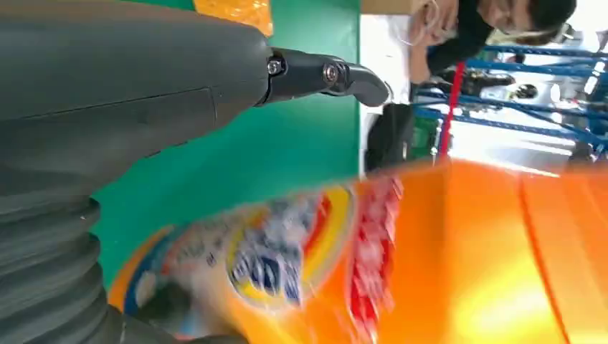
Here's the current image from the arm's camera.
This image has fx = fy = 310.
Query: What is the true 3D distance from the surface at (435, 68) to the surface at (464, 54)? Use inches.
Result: 4.4 in.
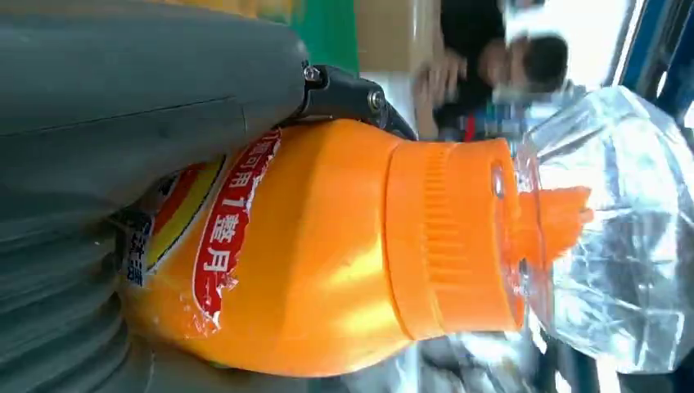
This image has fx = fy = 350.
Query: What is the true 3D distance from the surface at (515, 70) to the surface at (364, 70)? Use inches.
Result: 27.3 in.
